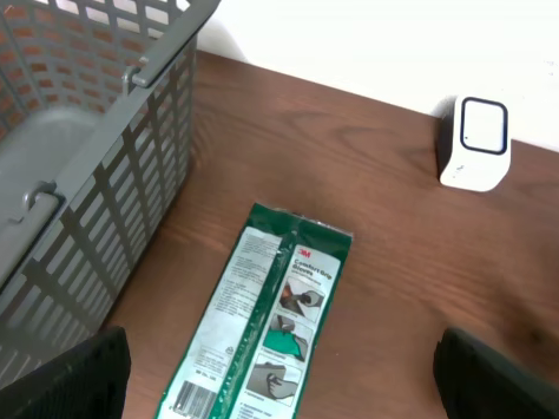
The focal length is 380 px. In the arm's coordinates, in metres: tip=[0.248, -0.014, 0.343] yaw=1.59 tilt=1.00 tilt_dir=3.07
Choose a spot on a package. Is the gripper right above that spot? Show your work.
Package: pixel (236, 385)
Going straight down, the gripper lands at: (226, 418)
Offset right in the picture ≈ 0.009 m
Offset up in the picture ≈ 0.030 m
Picture right, in the arm's axes = (cos(yaw), sin(yaw)) = (cos(1.59), sin(1.59)) = (-0.019, 1.000)
Picture up, in the arm's axes = (-sin(yaw), cos(yaw)) = (-1.000, -0.019)
Move = offset right × picture right + offset up × picture up = 0.009 × (-0.019, 1.000) + 0.030 × (-1.000, -0.019) = (-0.030, 0.008) m
Target = tip + move = (0.248, -0.014) + (-0.030, 0.008) = (0.218, -0.006) m
Distance to move = √((-0.030)² + 0.008²) = 0.031 m
Lined up (within 0.02 m)? 0.031 ≥ 0.02, so no
